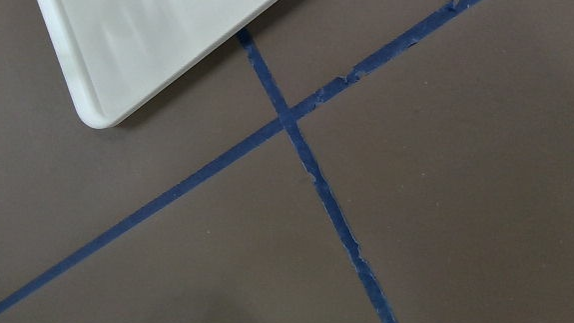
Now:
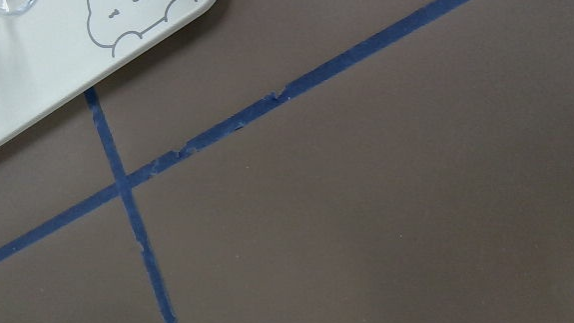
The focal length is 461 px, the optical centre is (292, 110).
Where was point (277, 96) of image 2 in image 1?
[453, 6]
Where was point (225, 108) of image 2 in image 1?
[394, 26]
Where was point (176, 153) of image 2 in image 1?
[343, 79]
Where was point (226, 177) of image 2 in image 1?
[402, 96]
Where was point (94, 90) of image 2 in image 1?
[247, 29]
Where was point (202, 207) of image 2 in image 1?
[377, 129]
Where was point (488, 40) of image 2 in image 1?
out of view
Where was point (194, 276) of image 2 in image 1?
[375, 200]
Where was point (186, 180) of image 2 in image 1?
[357, 105]
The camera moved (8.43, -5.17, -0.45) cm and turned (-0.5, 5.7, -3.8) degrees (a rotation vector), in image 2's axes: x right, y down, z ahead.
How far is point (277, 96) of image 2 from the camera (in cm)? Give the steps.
In image 1: (453, 6)
Lens distortion: small
With the camera's turn undone = (453, 6) rotated by (0.5, -5.7, 3.8) degrees = (410, 14)
Parallax in x = 410 - 277 = 133 px
Pixels from centre = 410 - 292 = 118 px
Depth = (focal length * move right - pixels from centre * move ahead) / parallax = (461 * 8.43 - 118 * (-0.45)) / 133 = (3886.23 - (-53.1)) / 133 = 3939.33 / 133 = 29.6 cm
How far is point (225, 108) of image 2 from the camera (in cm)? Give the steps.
In image 1: (394, 26)
Lens distortion: small
With the camera's turn undone = (394, 26) rotated by (0.5, -5.7, 3.8) degrees = (352, 29)
Parallax in x = 352 - 225 = 127 px
Pixels from centre = 352 - 292 = 60 px
Depth = (focal length * move right - pixels from centre * move ahead) / parallax = (461 * 8.43 - 60 * (-0.45)) / 127 = (3886.23 - (-27)) / 127 = 3913.23 / 127 = 30.8 cm
